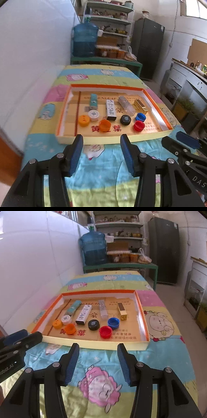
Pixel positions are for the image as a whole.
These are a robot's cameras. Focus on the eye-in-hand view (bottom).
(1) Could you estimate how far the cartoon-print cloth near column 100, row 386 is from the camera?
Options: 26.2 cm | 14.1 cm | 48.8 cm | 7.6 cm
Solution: 14.1 cm
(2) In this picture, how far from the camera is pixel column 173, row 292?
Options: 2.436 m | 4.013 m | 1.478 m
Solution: 1.478 m
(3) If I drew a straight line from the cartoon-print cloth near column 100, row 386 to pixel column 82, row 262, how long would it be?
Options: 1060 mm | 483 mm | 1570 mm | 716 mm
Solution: 1060 mm
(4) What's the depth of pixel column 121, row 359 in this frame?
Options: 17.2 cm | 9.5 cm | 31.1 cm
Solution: 9.5 cm
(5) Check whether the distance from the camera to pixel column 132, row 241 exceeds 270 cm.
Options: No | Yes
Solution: No
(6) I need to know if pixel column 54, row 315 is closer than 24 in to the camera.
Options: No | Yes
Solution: Yes
